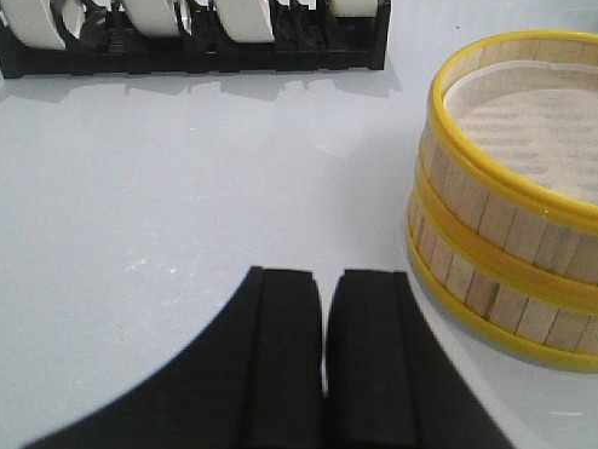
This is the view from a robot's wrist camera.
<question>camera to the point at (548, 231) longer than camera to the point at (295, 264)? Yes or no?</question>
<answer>no</answer>
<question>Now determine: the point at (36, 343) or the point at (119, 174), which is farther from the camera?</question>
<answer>The farther one is the point at (119, 174).</answer>
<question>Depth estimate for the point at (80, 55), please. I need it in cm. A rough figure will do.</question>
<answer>The depth is 62 cm.</answer>
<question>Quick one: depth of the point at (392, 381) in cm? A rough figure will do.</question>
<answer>It's 8 cm away.</answer>
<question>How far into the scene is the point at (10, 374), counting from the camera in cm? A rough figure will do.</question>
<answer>Around 38 cm.</answer>
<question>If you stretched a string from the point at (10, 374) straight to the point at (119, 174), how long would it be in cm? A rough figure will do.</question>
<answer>That's roughly 19 cm.</answer>
